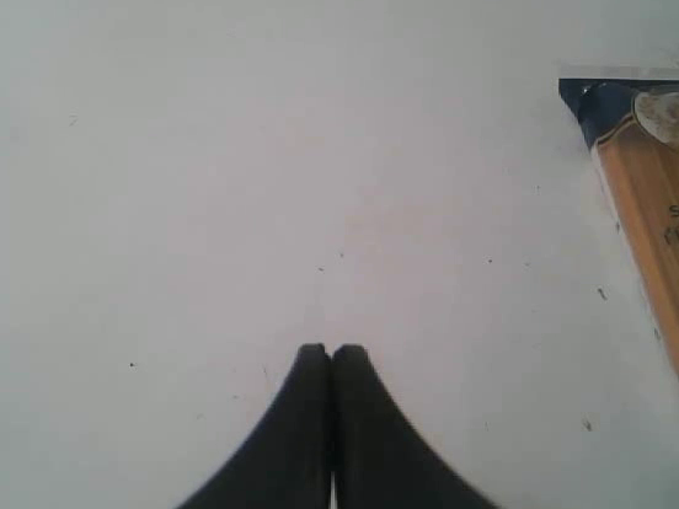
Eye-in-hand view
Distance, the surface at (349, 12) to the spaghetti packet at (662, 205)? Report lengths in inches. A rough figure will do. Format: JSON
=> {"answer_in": 14}
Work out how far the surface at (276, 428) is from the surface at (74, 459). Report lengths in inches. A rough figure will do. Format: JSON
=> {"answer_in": 9}
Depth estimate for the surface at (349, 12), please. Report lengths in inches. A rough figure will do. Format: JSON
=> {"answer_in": 22}
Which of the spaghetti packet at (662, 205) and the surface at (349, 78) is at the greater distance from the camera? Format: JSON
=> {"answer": "surface at (349, 78)"}
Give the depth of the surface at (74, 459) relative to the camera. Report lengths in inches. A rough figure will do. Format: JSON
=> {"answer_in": 11}
